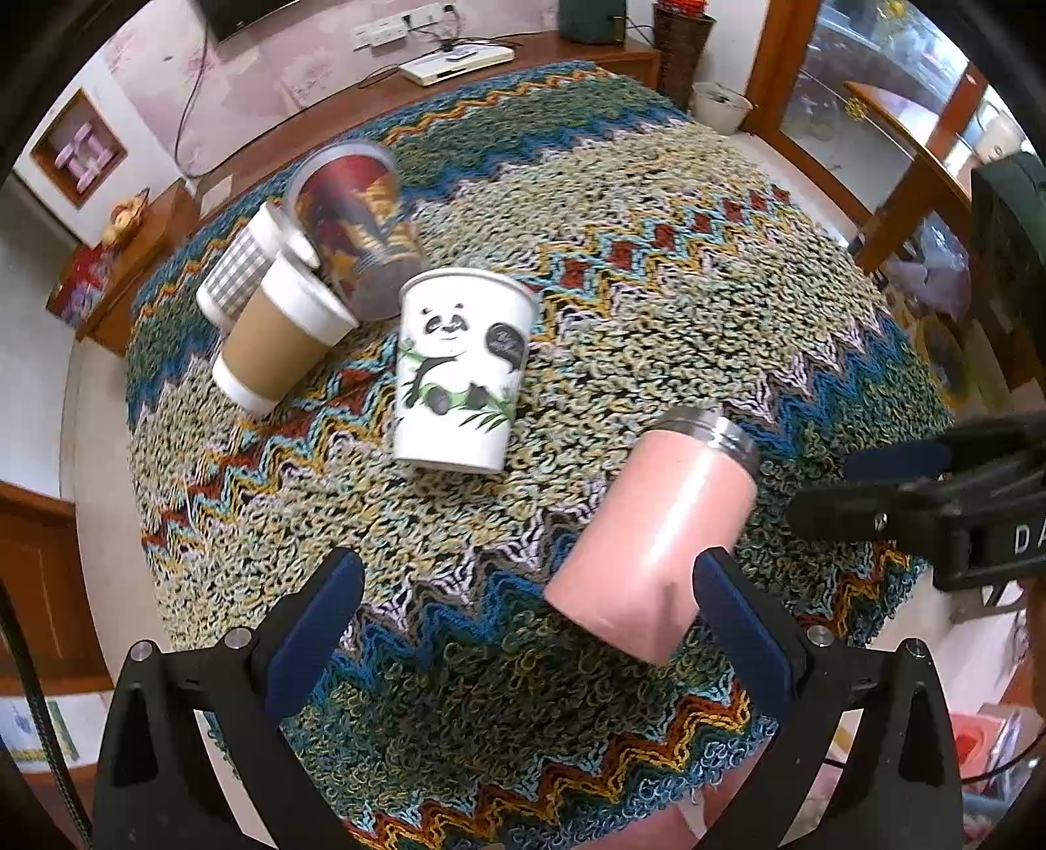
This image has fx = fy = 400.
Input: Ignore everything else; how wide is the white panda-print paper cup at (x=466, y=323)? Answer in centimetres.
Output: 5.7cm.
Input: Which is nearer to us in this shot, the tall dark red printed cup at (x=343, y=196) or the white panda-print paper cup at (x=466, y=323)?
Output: The white panda-print paper cup.
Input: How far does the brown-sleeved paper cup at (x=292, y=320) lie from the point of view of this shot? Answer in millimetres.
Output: 185mm.
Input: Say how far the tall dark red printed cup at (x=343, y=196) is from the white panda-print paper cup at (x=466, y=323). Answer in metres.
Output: 0.132m.
